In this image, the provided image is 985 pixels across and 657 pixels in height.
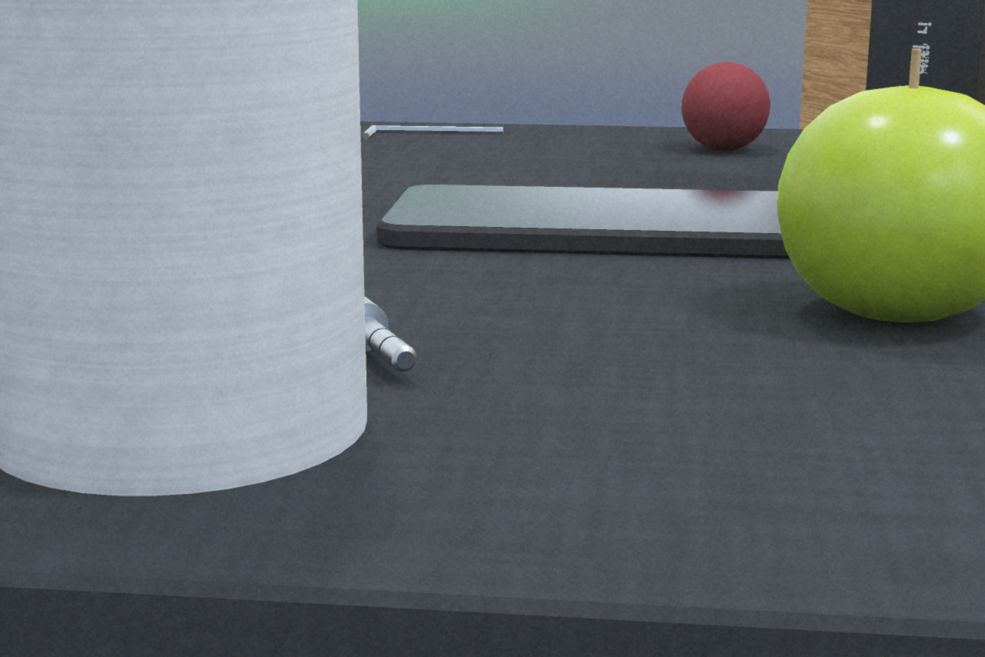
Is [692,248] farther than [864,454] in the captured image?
Yes

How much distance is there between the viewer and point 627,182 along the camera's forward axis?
60.5 cm

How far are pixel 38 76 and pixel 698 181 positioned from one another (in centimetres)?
37.8

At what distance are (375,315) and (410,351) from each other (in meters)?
0.030

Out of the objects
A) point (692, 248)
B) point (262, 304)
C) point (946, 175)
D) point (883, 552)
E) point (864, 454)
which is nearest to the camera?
point (883, 552)

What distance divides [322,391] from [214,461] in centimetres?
2.7

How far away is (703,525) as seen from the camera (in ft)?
0.898

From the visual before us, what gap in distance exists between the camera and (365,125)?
758mm

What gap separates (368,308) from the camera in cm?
37.6

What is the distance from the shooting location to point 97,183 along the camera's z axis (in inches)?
10.64

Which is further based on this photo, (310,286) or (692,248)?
(692,248)

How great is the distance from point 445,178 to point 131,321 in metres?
0.345

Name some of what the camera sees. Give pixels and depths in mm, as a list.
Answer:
- phone (585, 221): 493 mm
- hex key (432, 130): 729 mm

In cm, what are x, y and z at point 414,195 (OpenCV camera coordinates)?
(-2.8, -4.8, 53.6)

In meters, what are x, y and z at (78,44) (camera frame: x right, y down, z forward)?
(-0.073, -0.050, 0.264)

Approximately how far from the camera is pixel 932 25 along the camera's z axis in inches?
20.66

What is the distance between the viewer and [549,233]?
48.1 centimetres

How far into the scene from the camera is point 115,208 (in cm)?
27.2
